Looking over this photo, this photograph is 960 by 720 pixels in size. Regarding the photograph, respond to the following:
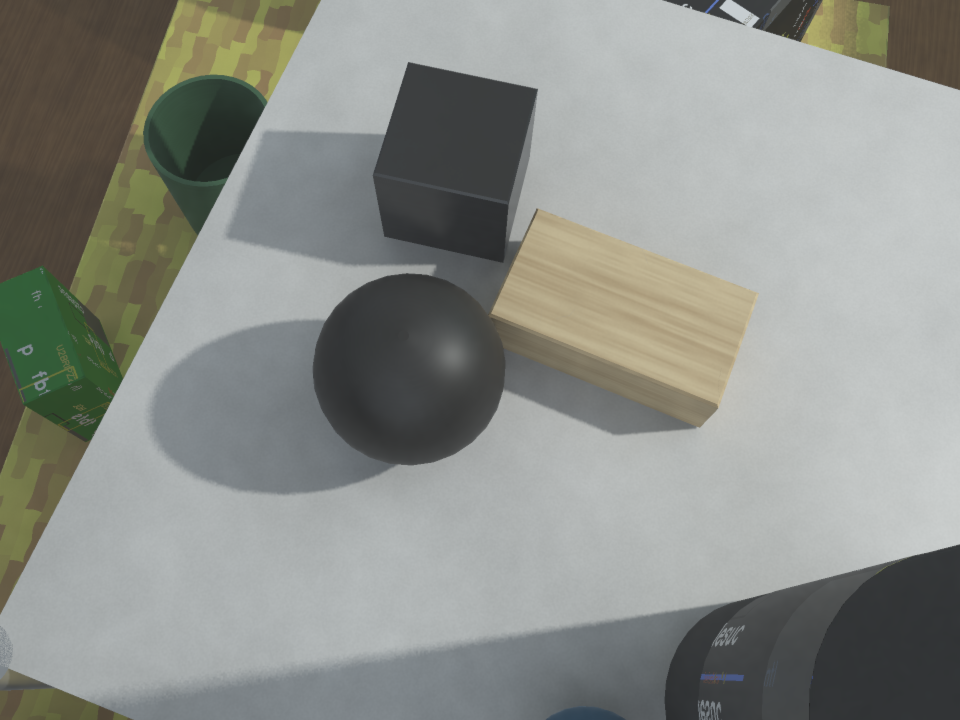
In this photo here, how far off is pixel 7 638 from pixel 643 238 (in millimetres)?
231

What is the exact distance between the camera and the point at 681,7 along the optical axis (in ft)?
1.103

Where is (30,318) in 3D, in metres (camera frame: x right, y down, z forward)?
(-0.245, -0.023, 0.492)

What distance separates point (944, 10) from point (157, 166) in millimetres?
1731

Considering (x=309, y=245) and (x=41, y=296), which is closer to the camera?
(x=309, y=245)

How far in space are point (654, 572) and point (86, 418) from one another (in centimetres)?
38.3

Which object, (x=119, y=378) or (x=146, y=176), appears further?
(x=146, y=176)

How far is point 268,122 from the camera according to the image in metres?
0.318

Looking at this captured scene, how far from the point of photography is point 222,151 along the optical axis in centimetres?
61.1

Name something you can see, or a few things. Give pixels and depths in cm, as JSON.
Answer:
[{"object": "cube", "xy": [455, 161], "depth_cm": 26.7}, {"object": "block", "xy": [622, 318], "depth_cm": 27.0}]

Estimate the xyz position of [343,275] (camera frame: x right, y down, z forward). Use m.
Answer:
(-0.045, -0.028, 0.299)

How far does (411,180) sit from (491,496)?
9.8cm

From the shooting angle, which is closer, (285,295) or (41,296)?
(285,295)

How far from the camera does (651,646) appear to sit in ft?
0.860

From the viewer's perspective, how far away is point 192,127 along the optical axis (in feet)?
1.884

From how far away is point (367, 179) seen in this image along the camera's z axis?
31.1 centimetres

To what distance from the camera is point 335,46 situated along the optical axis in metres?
0.328

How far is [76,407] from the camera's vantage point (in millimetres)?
508
